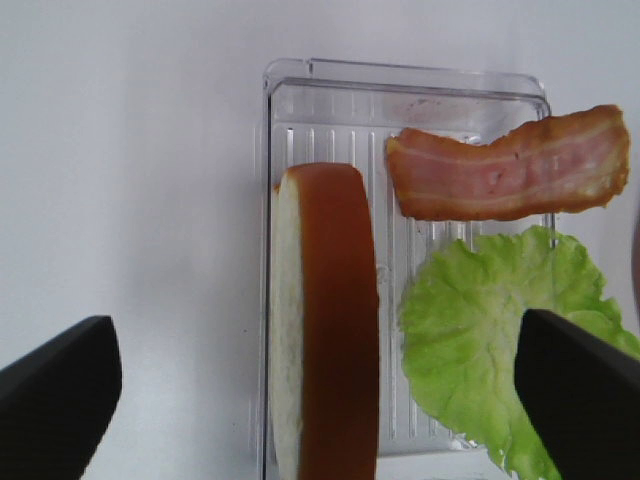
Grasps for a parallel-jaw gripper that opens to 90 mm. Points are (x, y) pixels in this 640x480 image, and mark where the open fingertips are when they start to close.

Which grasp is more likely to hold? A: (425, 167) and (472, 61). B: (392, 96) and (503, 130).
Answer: A

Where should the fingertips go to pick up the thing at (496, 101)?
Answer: [[417, 241], [442, 82]]

